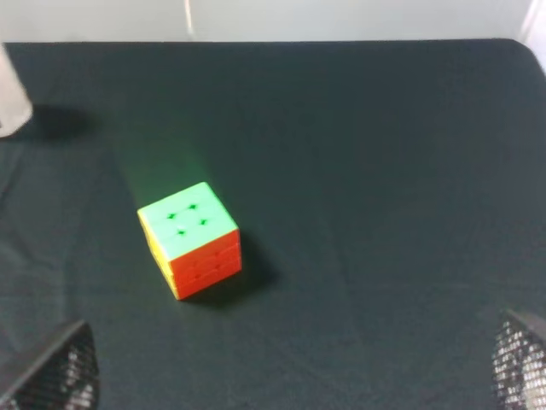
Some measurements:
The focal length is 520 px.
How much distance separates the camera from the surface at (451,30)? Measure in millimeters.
636mm.
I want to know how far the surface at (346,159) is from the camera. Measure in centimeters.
The camera is 49.8cm from the surface at (346,159).
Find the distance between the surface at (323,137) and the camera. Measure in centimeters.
Somewhere near 51.9cm.
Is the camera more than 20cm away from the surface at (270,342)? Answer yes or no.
Yes.
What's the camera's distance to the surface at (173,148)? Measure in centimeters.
50.5cm or so.
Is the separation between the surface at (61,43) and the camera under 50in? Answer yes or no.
Yes.
